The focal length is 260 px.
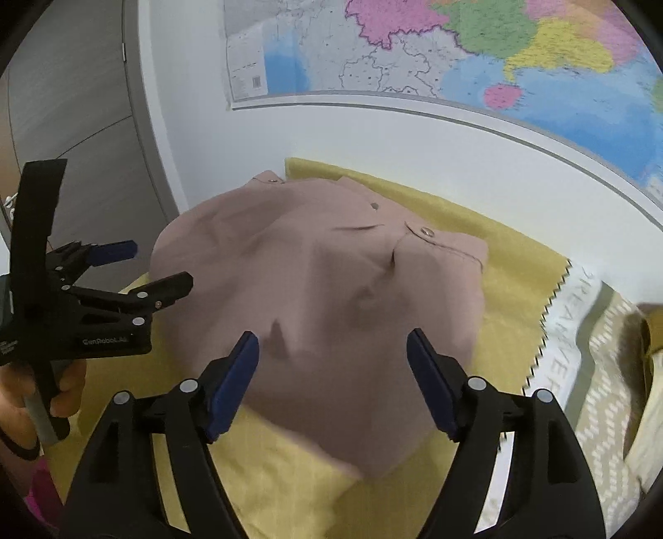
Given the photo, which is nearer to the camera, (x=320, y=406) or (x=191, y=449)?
(x=191, y=449)

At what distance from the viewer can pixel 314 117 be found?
33.2 centimetres

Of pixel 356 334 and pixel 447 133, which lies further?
pixel 447 133

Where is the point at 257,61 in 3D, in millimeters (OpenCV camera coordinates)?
(-122, -360, 322)

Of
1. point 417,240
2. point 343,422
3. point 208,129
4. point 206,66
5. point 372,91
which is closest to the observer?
point 343,422

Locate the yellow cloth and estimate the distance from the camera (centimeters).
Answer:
[509,265], 22.4 centimeters

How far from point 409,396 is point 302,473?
86 mm

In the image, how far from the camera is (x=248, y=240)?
0.237m

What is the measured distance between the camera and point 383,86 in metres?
0.236

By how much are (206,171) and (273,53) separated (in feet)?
1.704

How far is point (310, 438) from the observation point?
12.4cm

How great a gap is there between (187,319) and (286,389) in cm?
9.7

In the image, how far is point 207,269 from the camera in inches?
8.42

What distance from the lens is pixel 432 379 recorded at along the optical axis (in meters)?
0.082

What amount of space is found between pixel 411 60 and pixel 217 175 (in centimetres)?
63.1

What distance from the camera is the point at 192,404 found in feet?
0.211

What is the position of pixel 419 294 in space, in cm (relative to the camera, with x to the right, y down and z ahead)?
(5.9, 1.6, 16.0)

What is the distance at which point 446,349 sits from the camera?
146 mm
